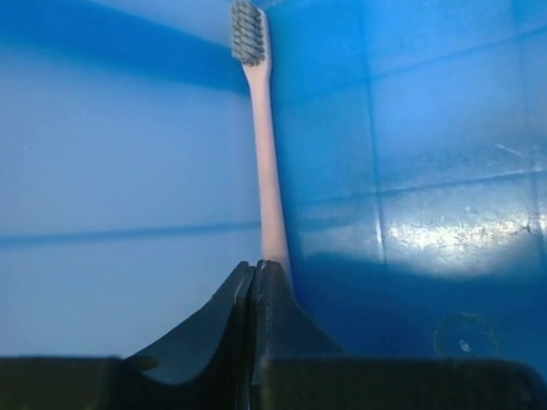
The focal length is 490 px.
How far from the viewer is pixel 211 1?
0.488 feet

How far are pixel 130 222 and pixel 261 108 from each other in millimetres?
59

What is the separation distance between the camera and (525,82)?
114mm

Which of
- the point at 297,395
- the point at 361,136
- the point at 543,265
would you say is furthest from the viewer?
the point at 361,136

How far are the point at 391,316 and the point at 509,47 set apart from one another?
0.249ft

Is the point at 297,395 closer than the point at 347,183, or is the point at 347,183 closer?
the point at 297,395

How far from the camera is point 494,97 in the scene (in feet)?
0.389

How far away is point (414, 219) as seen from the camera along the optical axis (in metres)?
0.131

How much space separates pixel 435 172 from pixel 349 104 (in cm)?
3.3

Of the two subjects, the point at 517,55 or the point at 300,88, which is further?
the point at 300,88

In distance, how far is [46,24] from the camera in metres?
0.113

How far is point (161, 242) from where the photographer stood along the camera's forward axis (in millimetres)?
131

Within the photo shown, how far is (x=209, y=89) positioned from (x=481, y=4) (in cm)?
7.8

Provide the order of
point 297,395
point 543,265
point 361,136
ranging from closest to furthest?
point 297,395, point 543,265, point 361,136

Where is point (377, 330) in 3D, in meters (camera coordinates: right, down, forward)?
(0.030, 0.036, 0.138)

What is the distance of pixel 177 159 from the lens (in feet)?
0.450

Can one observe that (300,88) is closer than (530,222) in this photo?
No

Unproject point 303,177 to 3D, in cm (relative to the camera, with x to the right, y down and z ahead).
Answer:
(0.9, -0.9, 15.4)

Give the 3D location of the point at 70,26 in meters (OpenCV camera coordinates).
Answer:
(-0.049, -0.043, 0.117)

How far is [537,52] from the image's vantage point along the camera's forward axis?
0.112 meters

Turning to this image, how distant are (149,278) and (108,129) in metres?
0.039

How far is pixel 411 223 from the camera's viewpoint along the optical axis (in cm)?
13.2
